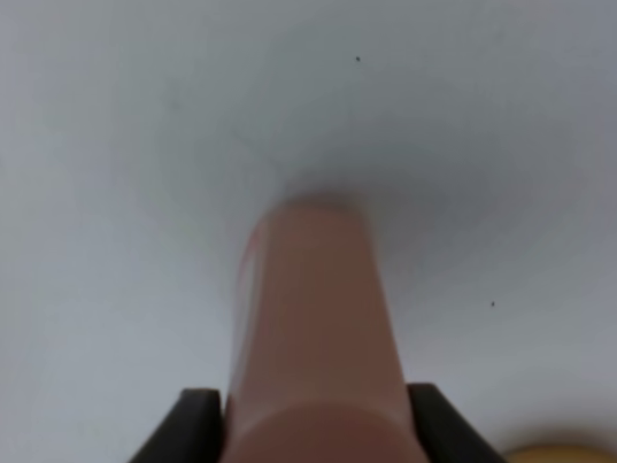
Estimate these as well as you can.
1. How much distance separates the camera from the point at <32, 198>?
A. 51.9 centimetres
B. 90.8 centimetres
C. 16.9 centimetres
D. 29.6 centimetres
C
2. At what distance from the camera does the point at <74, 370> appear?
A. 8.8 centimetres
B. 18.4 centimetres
B
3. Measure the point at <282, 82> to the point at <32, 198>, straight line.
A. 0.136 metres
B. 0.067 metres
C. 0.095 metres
B
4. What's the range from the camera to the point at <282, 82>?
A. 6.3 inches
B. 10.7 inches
A
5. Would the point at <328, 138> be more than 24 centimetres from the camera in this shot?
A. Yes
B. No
B
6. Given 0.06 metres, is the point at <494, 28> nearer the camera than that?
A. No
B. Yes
A
